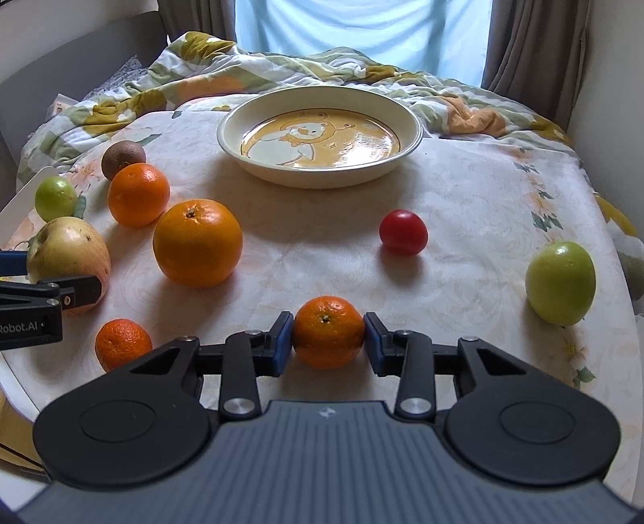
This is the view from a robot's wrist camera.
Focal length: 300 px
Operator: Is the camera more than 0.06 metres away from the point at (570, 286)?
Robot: yes
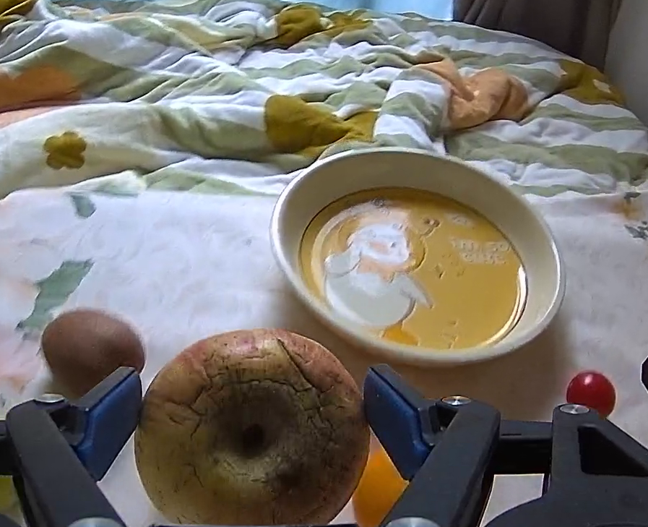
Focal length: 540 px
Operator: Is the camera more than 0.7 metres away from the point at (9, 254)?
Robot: no
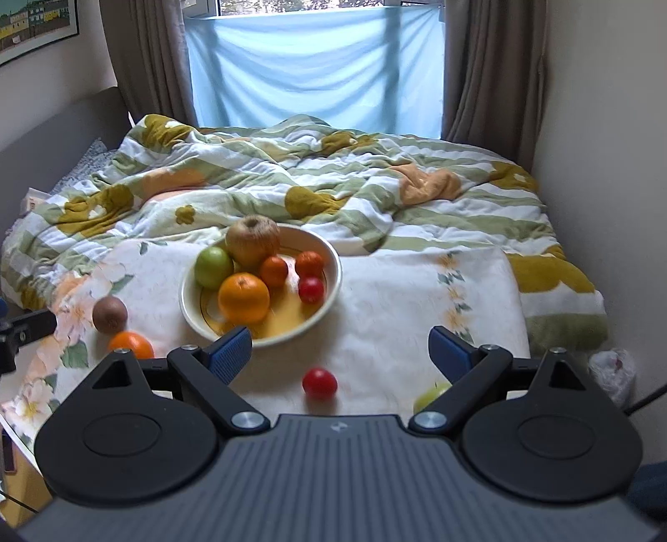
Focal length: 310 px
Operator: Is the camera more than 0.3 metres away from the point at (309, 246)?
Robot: yes
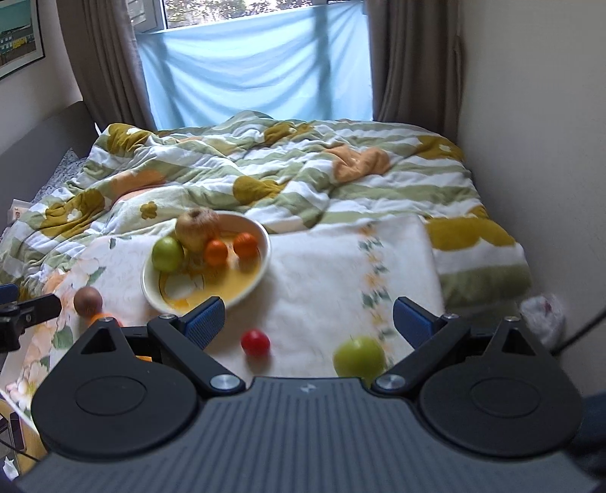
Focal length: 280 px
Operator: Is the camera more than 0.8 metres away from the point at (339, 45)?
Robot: yes
